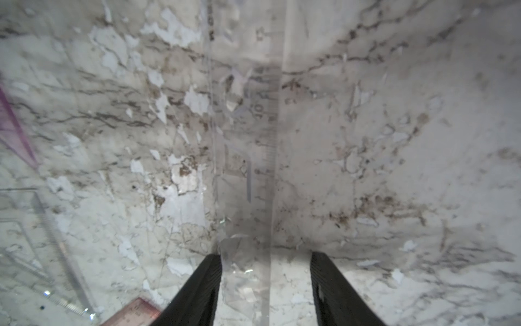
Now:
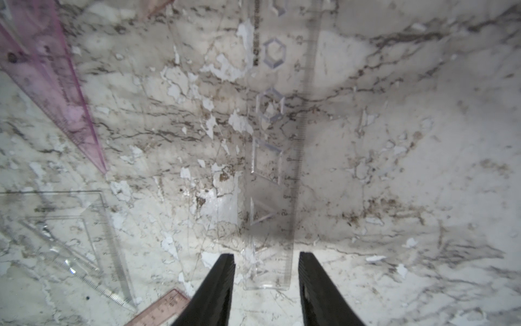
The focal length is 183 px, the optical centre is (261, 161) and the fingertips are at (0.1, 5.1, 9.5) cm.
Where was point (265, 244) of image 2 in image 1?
[238, 249]
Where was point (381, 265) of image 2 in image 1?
[374, 270]
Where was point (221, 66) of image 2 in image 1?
[168, 25]
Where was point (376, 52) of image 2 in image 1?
[373, 5]
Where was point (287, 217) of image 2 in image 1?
[263, 218]
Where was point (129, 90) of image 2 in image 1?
[51, 59]
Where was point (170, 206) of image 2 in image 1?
[123, 206]
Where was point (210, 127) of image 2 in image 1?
[161, 108]
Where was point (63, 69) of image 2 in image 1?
out of view
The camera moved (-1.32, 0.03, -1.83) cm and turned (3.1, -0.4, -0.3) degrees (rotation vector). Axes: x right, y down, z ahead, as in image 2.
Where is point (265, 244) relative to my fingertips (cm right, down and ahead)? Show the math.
Same point in image 1: (238, 249)
Lens distortion: small
Without the rotation = (238, 249) rotated by (-3.1, 0.4, 0.3) degrees = (238, 261)
Shift in x = 238 - 265 = -27 px
Pixels from centre = 238 - 261 = -23 px
Depth = (focal length × move right - pixels from centre × move ahead) / shift = (183 × (-1.32) - (-23) × (-1.83)) / (-27) = (-241.56 - 42.09) / (-27) = -283.65 / (-27) = 10.5 cm
Right of the camera ≈ 0.2 cm
Down from the camera ≈ 4.4 cm
Offset = (right, down, depth) - fingertips = (0.2, 4.4, 10.5) - (0.1, 5.1, 9.5) = (0.1, -0.7, 1.0) cm
Would closing now pinch that exact spot? maybe
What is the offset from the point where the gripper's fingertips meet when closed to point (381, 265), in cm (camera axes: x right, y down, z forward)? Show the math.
Same point in image 1: (374, 270)
Lens distortion: small
Without the rotation = (374, 270) rotated by (-3.1, 0.4, 0.3) degrees = (379, 285)
Shift in y = 285 - 265 = 20 px
Pixels from centre = 285 - 161 = 124 px
Depth = (focal length × move down - pixels from centre × move ahead) / shift = (183 × 0.03 - 124 × (-1.83)) / 20 = (5.49 - (-226.92)) / 20 = 232.41 / 20 = 11.6 cm
Right of the camera ≈ 7.6 cm
Down from the camera ≈ 6.2 cm
Offset = (right, down, depth) - fingertips = (7.6, 6.2, 11.6) - (0.1, 5.1, 9.5) = (7.5, 1.1, 2.1) cm
Would closing now pinch that exact spot? no
